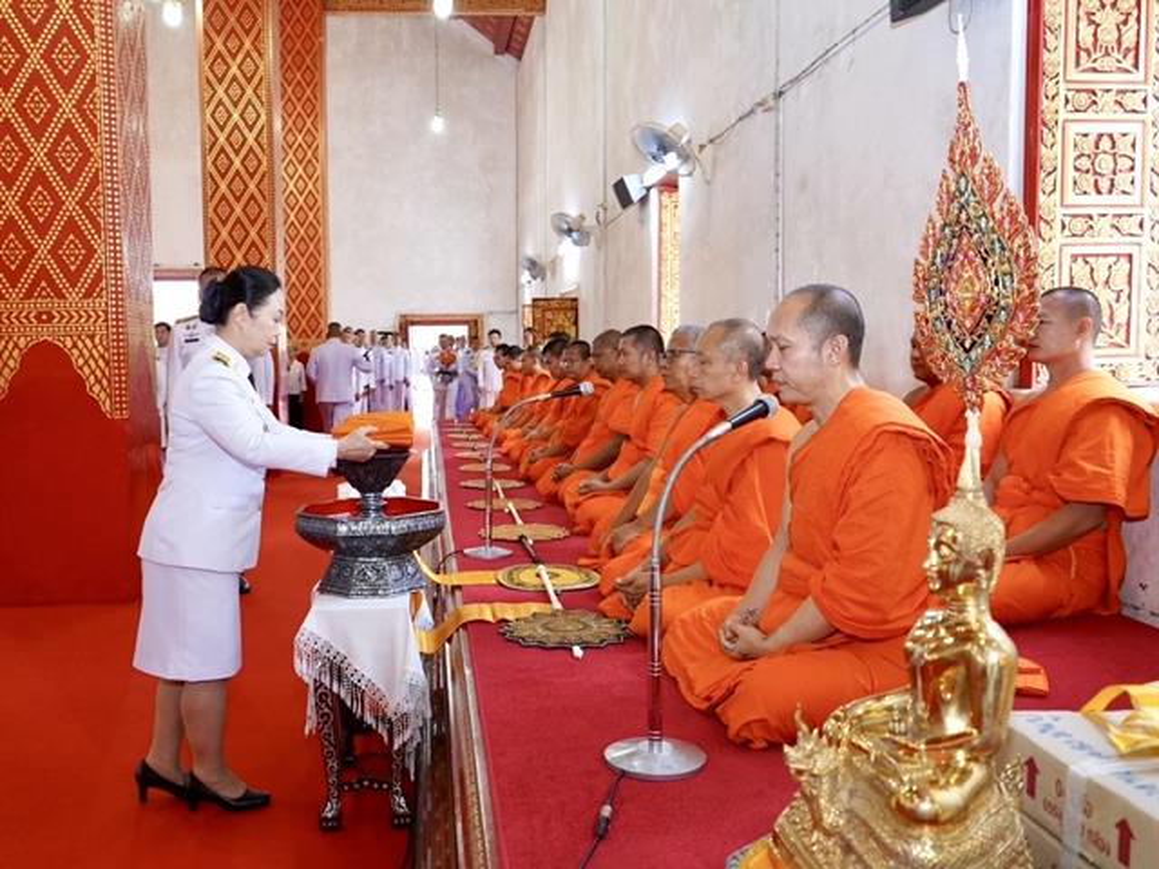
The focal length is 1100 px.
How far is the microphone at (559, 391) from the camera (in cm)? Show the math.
Edge pixels: (523, 398), (594, 391)
Actual span across the view ≈ 27.0 cm
Span in pixels = sqrt((594 - 523)^2 + (398 - 391)^2) = 71 px
Distance = focal length * actual span / span in pixels = 1100 * 27.0 / 71 = 418.3 cm
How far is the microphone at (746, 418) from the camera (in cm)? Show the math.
Edge pixels: (708, 441), (775, 397)
Actual span across the view ≈ 15.8 cm
Span in pixels = sqrt((775 - 708)^2 + (441 - 397)^2) = 80 px
Distance = focal length * actual span / span in pixels = 1100 * 15.8 / 80 = 217.2 cm
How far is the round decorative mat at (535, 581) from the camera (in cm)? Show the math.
Edge pixels: (496, 577), (599, 579)
Actual span across the view ≈ 39.4 cm
Span in pixels = sqrt((599 - 496)^2 + (579 - 577)^2) = 103 px
Distance = focal length * actual span / span in pixels = 1100 * 39.4 / 103 = 420.8 cm
